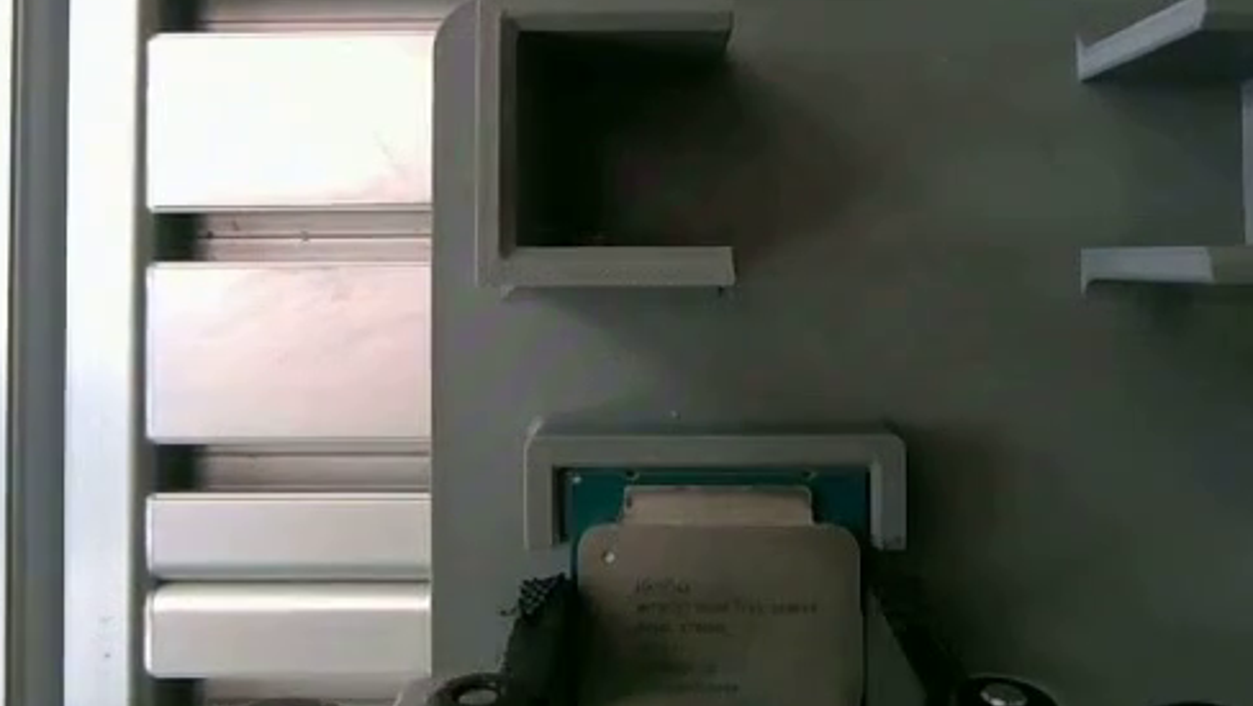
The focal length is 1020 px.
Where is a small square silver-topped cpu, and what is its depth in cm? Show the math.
Location: (725, 648)
Endpoints: (584, 653), (861, 653)
Size in the image = 861 - 584 = 277 px
True size ≈ 4.1 cm
Distance = focal length × true size / size in the image = 1020 × 4.1 / 277 = 15.1 cm
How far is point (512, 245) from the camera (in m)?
0.130
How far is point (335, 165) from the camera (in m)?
0.176
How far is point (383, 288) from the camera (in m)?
0.175
